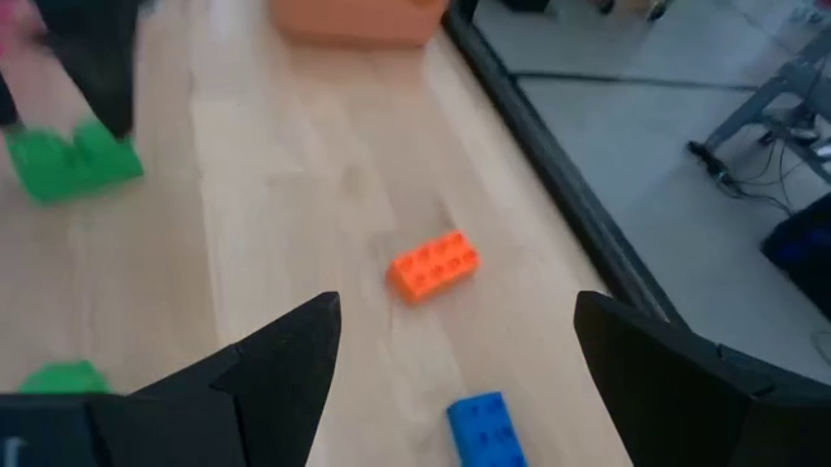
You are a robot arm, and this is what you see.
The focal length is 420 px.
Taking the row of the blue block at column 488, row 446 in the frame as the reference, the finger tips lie above it.
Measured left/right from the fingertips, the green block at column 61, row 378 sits 16.8 centimeters to the left.
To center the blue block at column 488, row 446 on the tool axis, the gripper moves 2.9 centimeters to the right and 13.6 centimeters down.
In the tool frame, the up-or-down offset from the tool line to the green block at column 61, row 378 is 6.8 centimeters down.
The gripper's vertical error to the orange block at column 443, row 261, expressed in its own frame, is 6.6 centimeters down.
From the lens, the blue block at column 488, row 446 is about 23.2 centimeters away.
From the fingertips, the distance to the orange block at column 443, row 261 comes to 18.8 centimeters.
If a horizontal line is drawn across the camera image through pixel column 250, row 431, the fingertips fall above it.
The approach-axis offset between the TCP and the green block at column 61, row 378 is 5.3 centimeters.
